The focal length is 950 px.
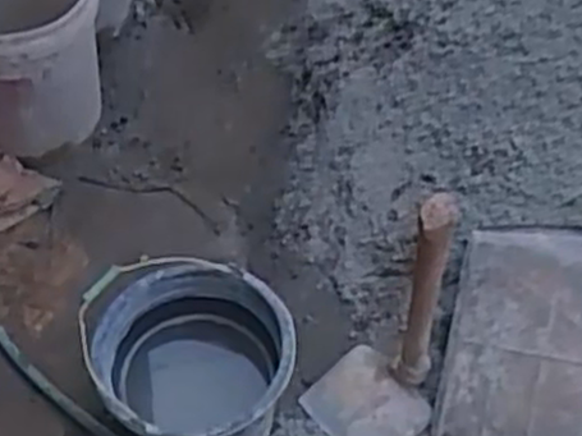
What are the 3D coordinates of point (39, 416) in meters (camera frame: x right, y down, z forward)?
(-0.420, 0.331, 1.527)

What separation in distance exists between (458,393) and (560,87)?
0.497 meters

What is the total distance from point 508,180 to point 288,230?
1.277ft

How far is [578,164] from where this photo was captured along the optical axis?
1496 millimetres

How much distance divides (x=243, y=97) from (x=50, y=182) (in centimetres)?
42.3

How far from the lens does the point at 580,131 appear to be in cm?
150.8

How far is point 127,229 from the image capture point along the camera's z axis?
5.849ft

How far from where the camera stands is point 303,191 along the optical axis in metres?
1.750

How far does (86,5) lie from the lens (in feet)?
5.293

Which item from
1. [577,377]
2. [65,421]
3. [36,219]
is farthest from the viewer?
[36,219]

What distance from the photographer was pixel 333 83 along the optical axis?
178.9 centimetres

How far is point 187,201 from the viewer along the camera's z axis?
1.807 m

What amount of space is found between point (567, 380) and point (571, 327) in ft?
0.265

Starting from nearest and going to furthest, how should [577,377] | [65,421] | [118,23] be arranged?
[577,377]
[65,421]
[118,23]

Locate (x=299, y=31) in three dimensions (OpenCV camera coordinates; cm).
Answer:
(1.2, -36.7, 190.8)

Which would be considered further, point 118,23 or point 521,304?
point 118,23

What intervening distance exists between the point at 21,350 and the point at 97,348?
261 millimetres

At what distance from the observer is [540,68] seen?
1562 mm

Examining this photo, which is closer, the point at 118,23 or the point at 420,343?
the point at 420,343

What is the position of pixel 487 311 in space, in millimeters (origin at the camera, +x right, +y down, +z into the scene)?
(294, 143, 1485)

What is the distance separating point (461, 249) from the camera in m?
1.559

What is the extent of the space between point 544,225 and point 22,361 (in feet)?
2.851

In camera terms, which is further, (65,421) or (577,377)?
(65,421)
